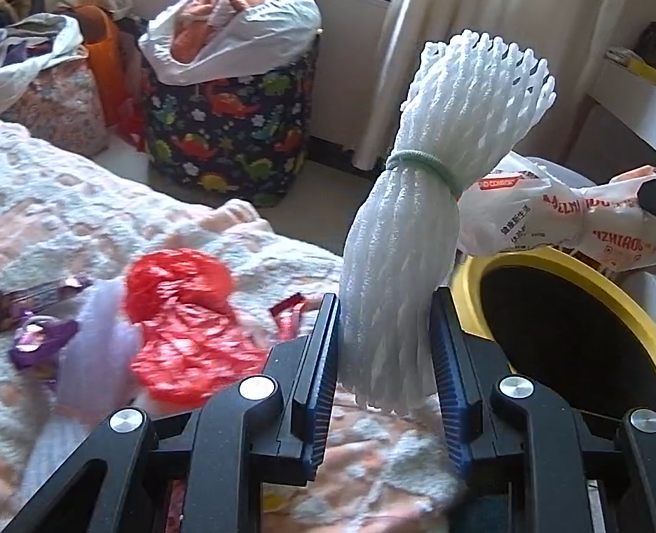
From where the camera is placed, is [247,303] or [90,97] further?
[90,97]

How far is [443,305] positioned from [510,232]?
10.1cm

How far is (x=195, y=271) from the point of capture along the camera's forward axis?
250mm

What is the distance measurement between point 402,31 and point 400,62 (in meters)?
0.096

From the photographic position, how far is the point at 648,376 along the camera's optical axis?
353mm

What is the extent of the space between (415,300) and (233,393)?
0.057 meters

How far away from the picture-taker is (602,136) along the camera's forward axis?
1.191m

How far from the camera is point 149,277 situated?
24.0 cm

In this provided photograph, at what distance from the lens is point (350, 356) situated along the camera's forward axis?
0.118 m

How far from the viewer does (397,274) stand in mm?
116

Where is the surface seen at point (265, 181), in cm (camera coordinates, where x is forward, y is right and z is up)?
(123.6, -18.3, 24.3)

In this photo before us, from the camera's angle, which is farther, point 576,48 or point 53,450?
point 576,48

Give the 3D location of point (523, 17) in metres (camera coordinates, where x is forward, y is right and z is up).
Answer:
(1.036, 0.576, 0.737)

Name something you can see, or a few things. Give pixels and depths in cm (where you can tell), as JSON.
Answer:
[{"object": "dinosaur-print hamper", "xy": [228, 139], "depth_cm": 110.3}, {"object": "bin", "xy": [655, 321]}, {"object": "red plastic bag", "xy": [186, 321], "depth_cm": 21.7}]

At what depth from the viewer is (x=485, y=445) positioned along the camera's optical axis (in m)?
0.068

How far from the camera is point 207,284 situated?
0.807 feet

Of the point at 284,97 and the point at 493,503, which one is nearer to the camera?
the point at 493,503

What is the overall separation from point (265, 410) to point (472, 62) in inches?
4.77
